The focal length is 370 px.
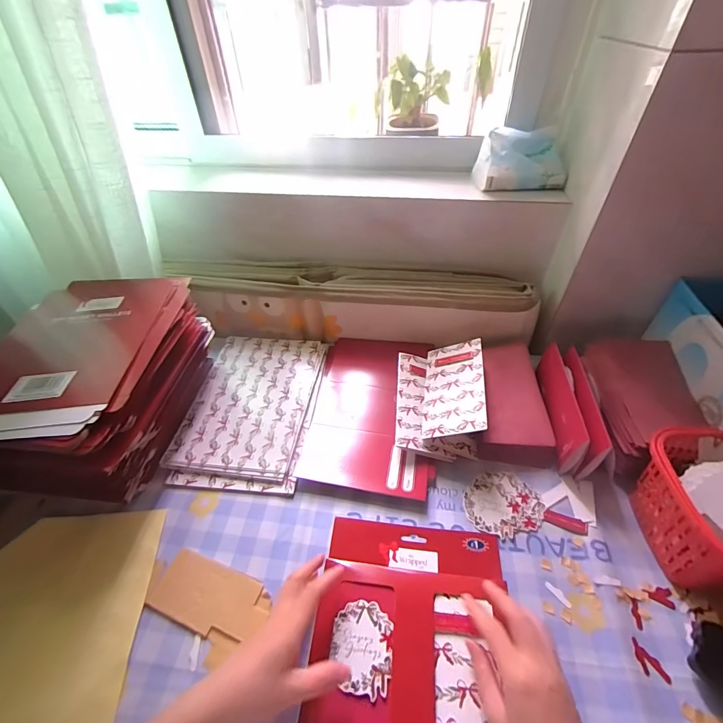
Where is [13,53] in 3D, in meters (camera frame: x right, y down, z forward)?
(-0.395, -0.349, 0.414)

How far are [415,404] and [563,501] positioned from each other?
22.0 cm

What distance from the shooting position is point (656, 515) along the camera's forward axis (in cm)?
40.0

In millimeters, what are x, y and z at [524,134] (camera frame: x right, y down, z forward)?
(256, -356, 574)

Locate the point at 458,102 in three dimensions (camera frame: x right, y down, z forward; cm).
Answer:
(24.5, -65.4, 92.4)

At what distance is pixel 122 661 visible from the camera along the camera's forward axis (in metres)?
0.348

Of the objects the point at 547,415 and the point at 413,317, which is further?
the point at 413,317

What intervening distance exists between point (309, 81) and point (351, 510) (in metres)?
0.920

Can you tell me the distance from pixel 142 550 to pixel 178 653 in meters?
0.118

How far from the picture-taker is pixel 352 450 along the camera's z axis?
53.2 centimetres

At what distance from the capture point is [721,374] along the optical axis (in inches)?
17.30

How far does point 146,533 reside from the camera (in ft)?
1.418

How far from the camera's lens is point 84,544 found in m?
0.417

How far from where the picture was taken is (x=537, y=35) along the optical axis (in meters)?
0.530

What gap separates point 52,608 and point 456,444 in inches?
18.95

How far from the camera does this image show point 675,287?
0.525 meters

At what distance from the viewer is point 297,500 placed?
0.466 m

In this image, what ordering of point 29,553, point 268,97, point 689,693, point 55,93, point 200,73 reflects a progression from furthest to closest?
point 268,97 > point 200,73 > point 55,93 > point 29,553 > point 689,693

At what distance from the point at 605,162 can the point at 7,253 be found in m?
0.995

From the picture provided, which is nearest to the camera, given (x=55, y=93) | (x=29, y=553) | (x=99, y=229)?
(x=29, y=553)

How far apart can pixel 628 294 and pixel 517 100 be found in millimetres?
354

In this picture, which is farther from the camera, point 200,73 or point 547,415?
point 200,73

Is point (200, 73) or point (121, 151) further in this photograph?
point (200, 73)
